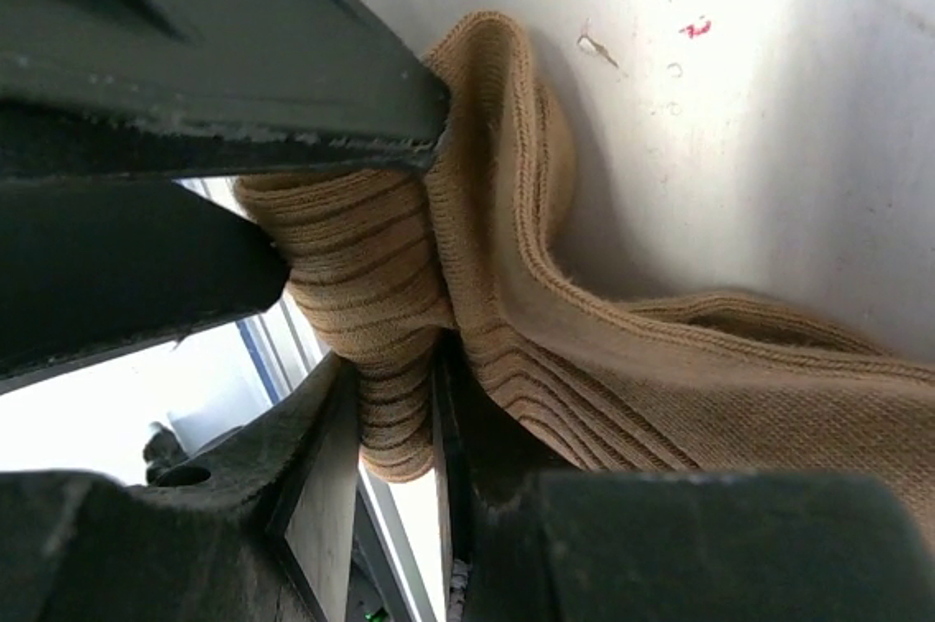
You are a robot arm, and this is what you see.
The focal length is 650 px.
Question: Is the ribbed-knit tan sock less than 110 millimetres from the gripper's fingertips? Return a boolean.
Answer: true

